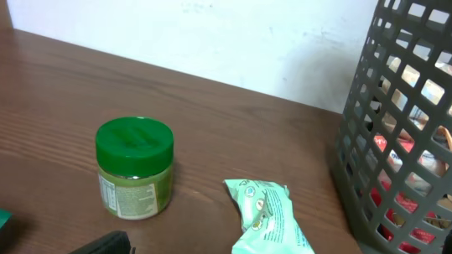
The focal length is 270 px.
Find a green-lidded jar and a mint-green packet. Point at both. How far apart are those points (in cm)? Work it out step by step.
Green-lidded jar: pixel (136, 137), depth ≈ 24.4 cm
Mint-green packet: pixel (272, 243), depth ≈ 24.0 cm
Difference in the image plane ≈ 15.4 cm
Depth difference = 24.4 - 24.0 = 0.4 cm
Straight-line distance = √(difference in the image plane² + depth difference²) = √(15.4² + 0.4²) = 15.4 cm
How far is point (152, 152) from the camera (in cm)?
23.5
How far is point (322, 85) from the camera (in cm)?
59.2
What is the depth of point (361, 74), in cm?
33.2
